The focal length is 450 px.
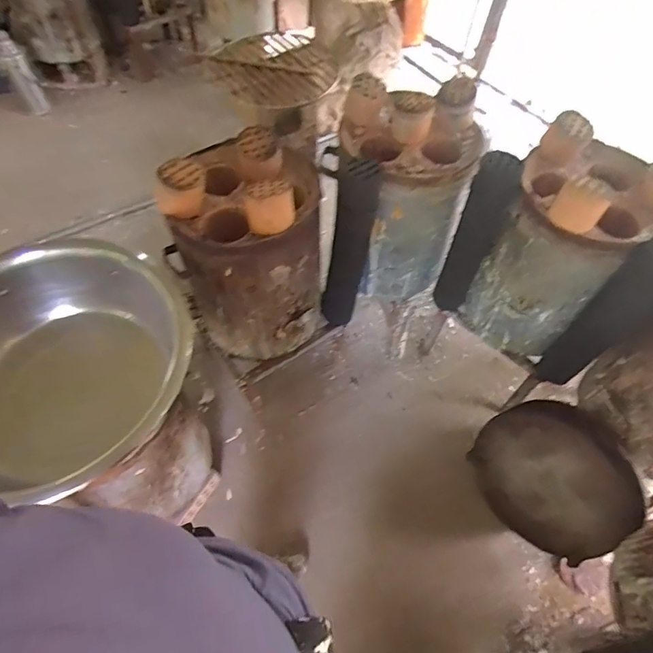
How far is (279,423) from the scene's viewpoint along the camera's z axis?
161.6 cm

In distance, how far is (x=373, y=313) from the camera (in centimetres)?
181.9

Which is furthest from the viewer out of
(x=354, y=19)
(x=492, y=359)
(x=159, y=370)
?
(x=354, y=19)

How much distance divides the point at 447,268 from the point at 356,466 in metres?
0.737

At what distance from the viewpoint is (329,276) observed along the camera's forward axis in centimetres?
131.7

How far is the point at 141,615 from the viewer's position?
0.238 m

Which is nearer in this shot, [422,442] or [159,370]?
[159,370]

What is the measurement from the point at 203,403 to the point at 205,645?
905mm

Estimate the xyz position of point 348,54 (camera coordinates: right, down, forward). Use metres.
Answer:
(0.117, -1.447, 2.392)

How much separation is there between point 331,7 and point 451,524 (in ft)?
7.816

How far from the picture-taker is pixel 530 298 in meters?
1.212

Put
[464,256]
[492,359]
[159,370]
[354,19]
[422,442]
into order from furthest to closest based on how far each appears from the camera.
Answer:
[354,19], [492,359], [422,442], [464,256], [159,370]

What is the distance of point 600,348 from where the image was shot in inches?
47.03

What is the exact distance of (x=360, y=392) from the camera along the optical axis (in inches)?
65.54

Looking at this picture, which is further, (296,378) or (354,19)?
(354,19)

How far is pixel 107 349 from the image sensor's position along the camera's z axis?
1.152 metres

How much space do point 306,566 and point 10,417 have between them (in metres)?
0.903

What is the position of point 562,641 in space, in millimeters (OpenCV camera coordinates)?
(651, 866, 1240)

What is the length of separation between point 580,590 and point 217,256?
4.557 feet

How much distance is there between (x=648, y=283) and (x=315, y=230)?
2.504 ft

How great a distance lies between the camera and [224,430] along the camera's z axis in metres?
1.543

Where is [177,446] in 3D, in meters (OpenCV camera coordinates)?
(-0.370, 0.299, 1.120)

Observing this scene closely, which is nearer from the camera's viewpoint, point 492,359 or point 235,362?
point 235,362
